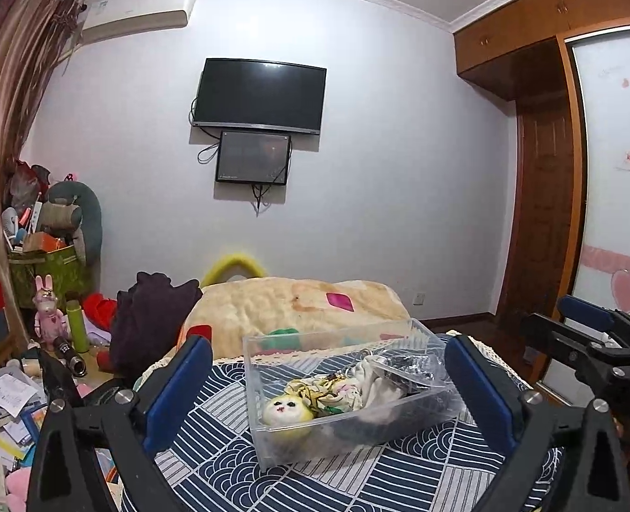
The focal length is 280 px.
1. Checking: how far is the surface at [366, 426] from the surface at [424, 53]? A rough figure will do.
2.3m
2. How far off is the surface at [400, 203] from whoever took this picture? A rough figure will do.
1.8m
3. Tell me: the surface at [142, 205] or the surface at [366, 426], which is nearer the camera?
the surface at [366, 426]
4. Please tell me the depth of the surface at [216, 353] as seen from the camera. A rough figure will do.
0.6m
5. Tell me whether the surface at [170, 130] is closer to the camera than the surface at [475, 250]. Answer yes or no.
yes
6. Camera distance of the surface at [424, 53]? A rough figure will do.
1.6m
